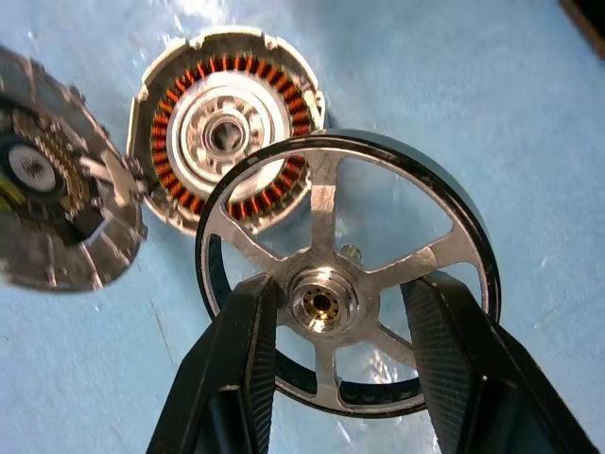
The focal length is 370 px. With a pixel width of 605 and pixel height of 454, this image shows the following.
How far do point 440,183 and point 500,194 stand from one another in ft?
0.353

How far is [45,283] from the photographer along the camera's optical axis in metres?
0.117

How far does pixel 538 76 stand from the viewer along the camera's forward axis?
6.69 inches

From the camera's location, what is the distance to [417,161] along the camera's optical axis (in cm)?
8.6

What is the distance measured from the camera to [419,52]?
0.177 meters

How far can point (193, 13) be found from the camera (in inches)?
7.57

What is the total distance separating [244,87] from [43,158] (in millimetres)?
82

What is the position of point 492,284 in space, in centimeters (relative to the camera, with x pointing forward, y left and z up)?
(9.0, -4.6, -1.3)

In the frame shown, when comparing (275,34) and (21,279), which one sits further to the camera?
(275,34)

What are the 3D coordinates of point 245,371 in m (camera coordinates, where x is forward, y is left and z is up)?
(0.065, 0.010, -0.024)

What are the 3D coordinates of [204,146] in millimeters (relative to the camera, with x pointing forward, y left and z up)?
(165, 43, 37)

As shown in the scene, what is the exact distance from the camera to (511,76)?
171 millimetres

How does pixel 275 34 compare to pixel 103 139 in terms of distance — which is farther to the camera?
pixel 275 34

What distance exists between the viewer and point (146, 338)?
0.655 feet

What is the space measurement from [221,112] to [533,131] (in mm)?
142

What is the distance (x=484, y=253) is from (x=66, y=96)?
0.156m

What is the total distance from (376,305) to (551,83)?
14.8cm

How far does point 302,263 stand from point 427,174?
0.125ft

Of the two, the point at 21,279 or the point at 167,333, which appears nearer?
the point at 21,279

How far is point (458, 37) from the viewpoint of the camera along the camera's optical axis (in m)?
0.174

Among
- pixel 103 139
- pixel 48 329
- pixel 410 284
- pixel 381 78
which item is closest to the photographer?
pixel 410 284

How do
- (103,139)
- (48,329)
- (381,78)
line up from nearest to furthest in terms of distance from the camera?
(103,139) → (381,78) → (48,329)

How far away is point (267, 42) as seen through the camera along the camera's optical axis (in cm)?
15.5
